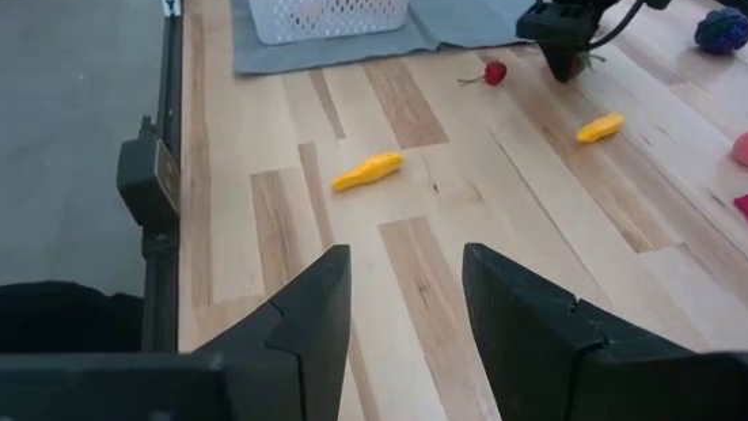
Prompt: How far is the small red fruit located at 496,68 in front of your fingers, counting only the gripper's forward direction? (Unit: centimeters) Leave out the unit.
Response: 36.7

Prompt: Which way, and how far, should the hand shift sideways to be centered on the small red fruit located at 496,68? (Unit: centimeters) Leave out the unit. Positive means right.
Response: +12.1

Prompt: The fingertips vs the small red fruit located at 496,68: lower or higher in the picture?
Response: lower

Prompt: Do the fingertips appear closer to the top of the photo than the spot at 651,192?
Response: no

